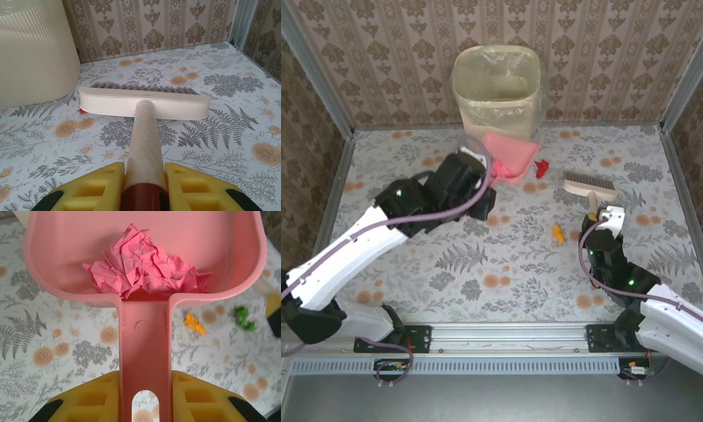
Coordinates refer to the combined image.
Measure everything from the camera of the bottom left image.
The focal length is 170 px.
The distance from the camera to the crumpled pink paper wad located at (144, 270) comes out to 11.6 cm.
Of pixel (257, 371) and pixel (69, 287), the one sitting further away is pixel (257, 371).
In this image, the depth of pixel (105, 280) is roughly 11.7 cm.
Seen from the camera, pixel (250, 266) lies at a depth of 9.5 cm.
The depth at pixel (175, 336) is 41.9 cm.
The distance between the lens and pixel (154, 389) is 8.0 cm.
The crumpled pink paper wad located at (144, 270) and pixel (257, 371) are 44.7 cm apart.
